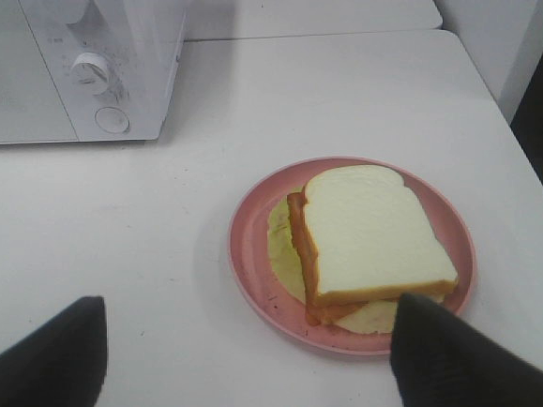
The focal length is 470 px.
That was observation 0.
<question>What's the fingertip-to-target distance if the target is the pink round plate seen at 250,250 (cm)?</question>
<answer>31.0 centimetres</answer>
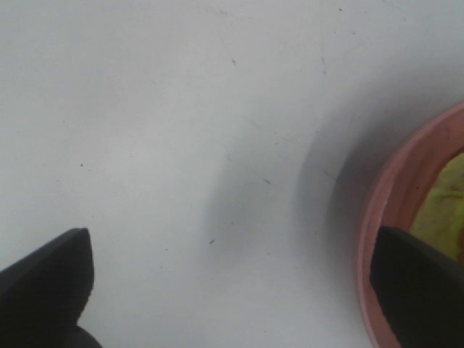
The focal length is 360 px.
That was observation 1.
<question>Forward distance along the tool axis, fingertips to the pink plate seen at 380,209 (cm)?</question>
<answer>10.0 centimetres</answer>
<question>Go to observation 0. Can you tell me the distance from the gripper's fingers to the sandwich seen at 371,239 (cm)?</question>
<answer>27.8 centimetres</answer>
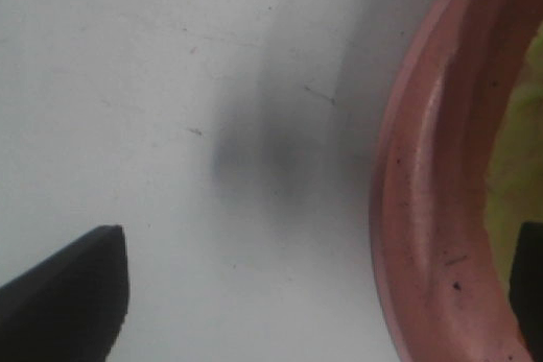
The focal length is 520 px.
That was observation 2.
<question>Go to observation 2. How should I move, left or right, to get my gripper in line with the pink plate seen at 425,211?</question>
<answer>Right</answer>
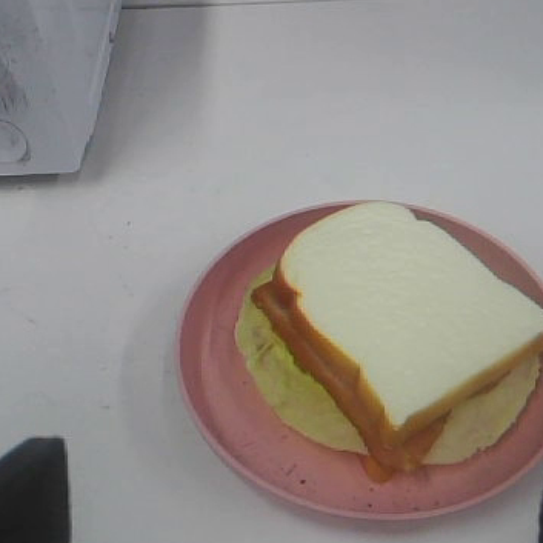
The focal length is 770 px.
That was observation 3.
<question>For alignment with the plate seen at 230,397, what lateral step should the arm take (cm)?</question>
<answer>Left: 3.6 centimetres</answer>
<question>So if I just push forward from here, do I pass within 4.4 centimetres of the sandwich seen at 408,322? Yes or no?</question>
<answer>No</answer>
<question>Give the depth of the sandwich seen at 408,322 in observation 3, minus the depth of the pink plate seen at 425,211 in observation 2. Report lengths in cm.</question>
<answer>22.4 centimetres</answer>
